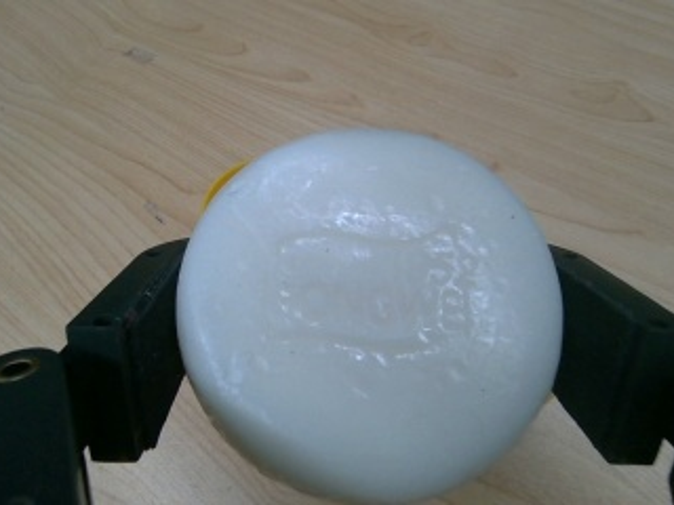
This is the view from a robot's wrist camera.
quick q: pixel (x=479, y=318) under 130mm from the cam?
Yes

distance camera the white ball at (x=371, y=320)
Reply in plain English.
Its depth is about 69mm.

Distance of pixel (x=350, y=327) from the lens? Reply in plain English.
Close to 69mm.

Pixel (x=632, y=230) and pixel (x=22, y=74): which of them is farther from the lens? Reply in plain English.
pixel (x=22, y=74)

Out of pixel (x=354, y=318) and pixel (x=603, y=182), which one is the farther away? Reply in plain English.
Pixel (x=603, y=182) is farther.

Quick one: depth of pixel (x=182, y=407)? Reply in plain English.
Around 185mm.

What distance separates pixel (x=350, y=327) from pixel (x=632, y=230)? Reply in plain English.
~182mm

